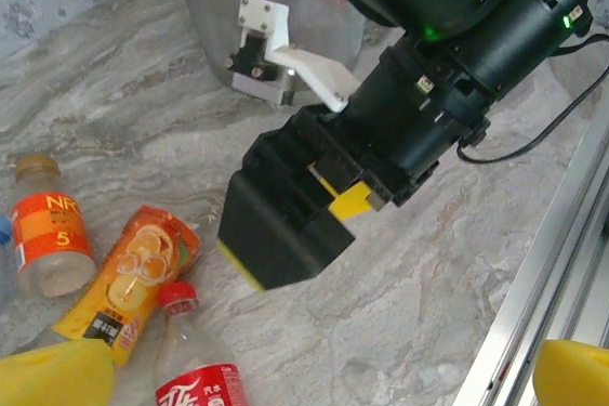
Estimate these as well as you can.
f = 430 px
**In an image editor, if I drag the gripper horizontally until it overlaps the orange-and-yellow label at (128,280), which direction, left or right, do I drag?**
left

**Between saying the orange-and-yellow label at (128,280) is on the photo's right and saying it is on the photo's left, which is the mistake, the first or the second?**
the first

